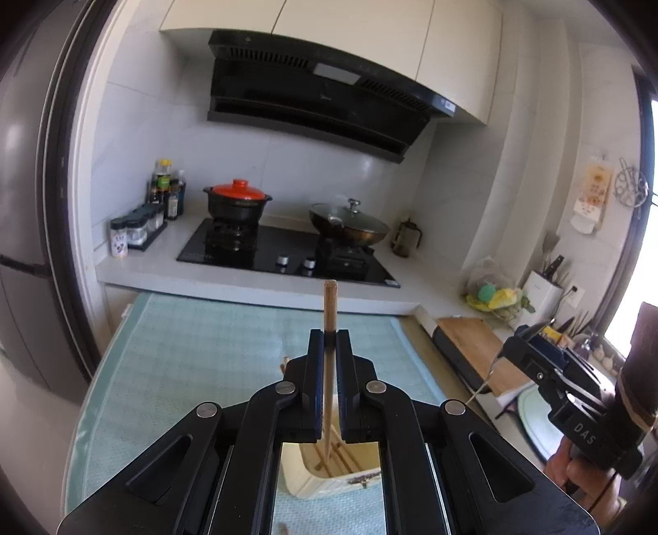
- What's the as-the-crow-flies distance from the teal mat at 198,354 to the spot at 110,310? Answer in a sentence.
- The 3D distance between the teal mat at 198,354 and the spot at 110,310 comes to 0.411 metres.
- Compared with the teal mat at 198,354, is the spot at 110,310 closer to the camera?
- Nope.
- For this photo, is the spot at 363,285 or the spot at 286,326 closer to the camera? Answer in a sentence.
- In the depth comparison of the spot at 363,285 and the spot at 286,326, the closer one is the spot at 286,326.
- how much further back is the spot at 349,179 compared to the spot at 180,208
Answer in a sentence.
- How much farther the spot at 349,179 is than the spot at 180,208 from the camera: 0.192 metres.
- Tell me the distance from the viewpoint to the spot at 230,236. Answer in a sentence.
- Relative to the camera, the spot at 230,236 sits at a depth of 0.804 metres.
